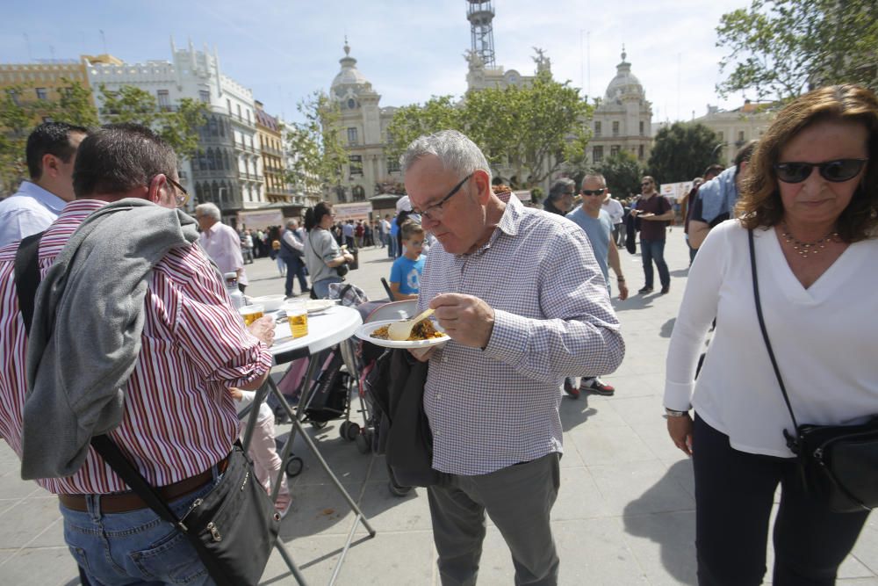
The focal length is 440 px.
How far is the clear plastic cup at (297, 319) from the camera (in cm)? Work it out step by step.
Edges: (290, 300), (300, 337)
Physical span: about 19.8 cm
Span in the image = sqrt((300 - 290)^2 + (337 - 300)^2) = 38 px
Depth = focal length * physical span / span in the image = 440 * 19.8 / 38 = 229.3 cm
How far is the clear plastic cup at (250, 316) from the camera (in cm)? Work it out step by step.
Edges: (242, 317), (263, 307)
Physical span: about 11.7 cm
Span in the image = sqrt((263 - 242)^2 + (317 - 307)^2) = 23 px
Depth = focal length * physical span / span in the image = 440 * 11.7 / 23 = 223.8 cm
